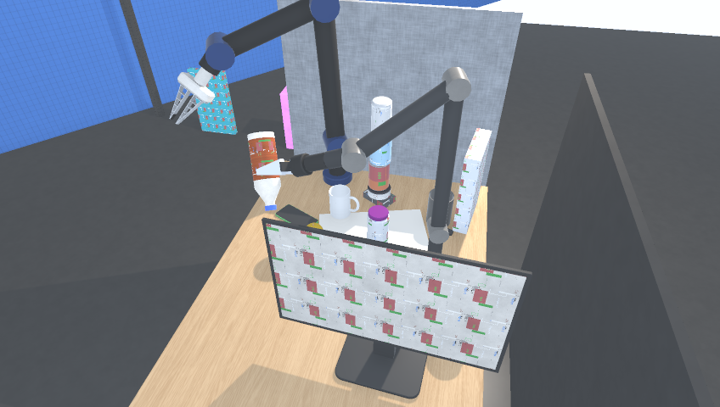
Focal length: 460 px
does the camera sit more than 9 feet from the can @ (380, 111)
A) Yes
B) No
=> B
How far is the phone @ (295, 215) from me, looking through this camera?
A) 5.4 feet
B) 25.0 feet
C) 11.6 feet
D) 2.5 feet
=> A
Looking at this photo, what's the depth of the jar @ (378, 223)?
A) 4.8 feet
B) 2.2 feet
=> A
Is the point at (286, 398) more remote from the camera than the point at (331, 190)?
A) Yes
B) No
=> B
